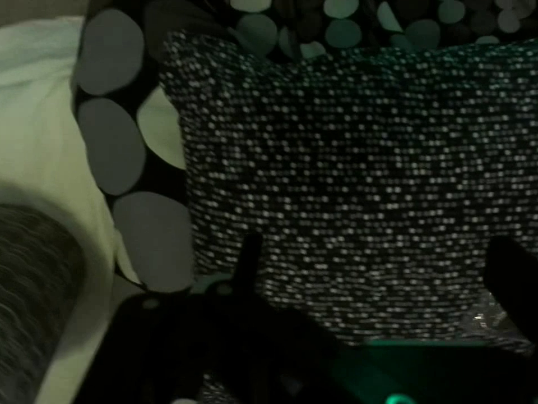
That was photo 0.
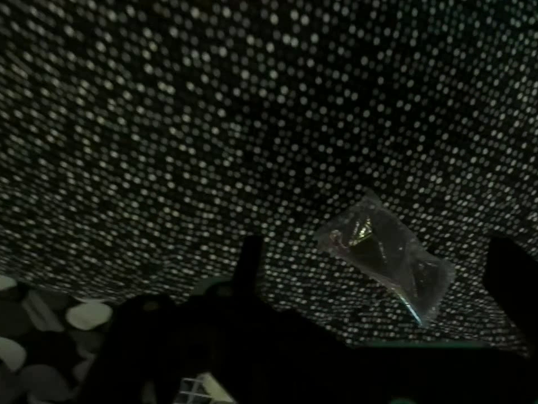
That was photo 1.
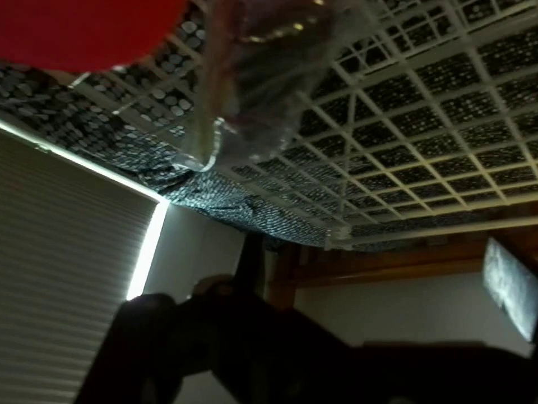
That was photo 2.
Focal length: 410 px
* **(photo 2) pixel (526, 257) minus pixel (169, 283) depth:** -34.0 in
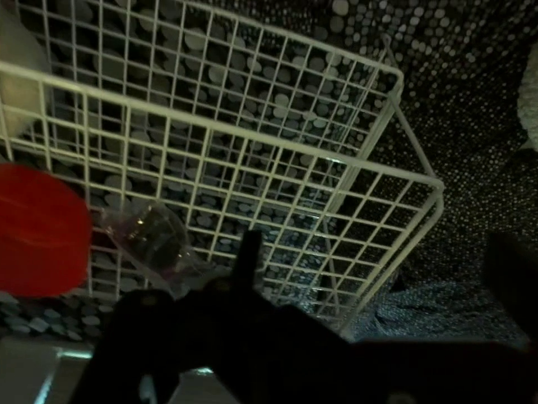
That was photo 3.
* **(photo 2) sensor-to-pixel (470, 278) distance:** 38.2 in
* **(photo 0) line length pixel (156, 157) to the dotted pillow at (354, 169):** 8.7 in
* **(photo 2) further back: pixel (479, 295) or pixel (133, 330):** pixel (479, 295)
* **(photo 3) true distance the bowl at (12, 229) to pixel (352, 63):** 15.1 in
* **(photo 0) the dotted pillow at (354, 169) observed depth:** 13.3 in
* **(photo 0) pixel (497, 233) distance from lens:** 13.7 in
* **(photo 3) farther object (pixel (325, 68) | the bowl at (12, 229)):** pixel (325, 68)
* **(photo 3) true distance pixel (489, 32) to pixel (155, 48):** 17.2 in
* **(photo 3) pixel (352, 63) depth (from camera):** 19.1 in
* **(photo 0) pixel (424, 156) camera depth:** 13.1 in
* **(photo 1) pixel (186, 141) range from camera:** 10.7 in
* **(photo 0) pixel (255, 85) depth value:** 14.0 in
